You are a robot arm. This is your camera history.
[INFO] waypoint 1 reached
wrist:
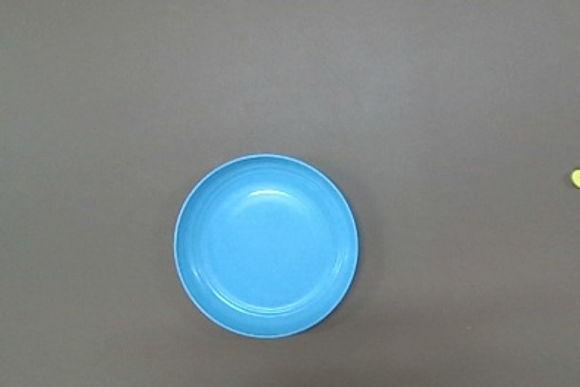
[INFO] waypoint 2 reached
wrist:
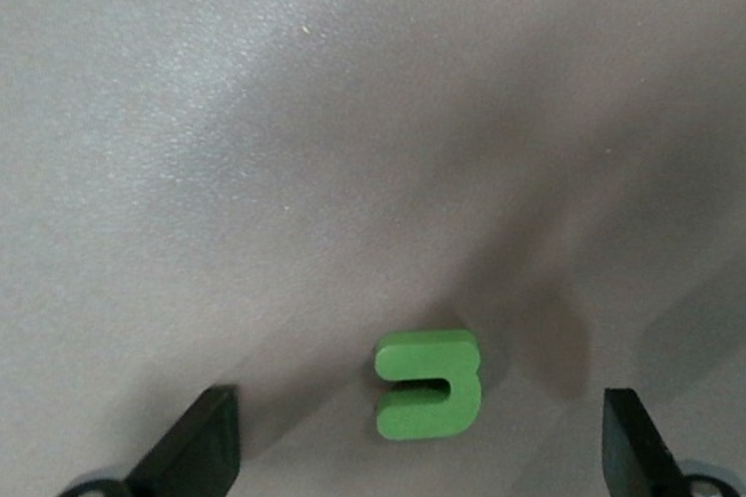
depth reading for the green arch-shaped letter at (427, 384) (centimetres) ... 15
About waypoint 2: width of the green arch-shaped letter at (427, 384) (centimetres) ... 2
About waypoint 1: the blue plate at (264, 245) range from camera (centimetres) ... 63
